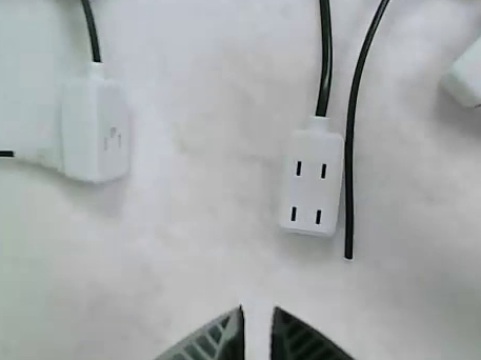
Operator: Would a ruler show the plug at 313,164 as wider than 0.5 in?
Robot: Yes.
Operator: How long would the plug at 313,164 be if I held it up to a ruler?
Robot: 5.4 cm.
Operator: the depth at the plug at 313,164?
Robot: 22.3 cm.
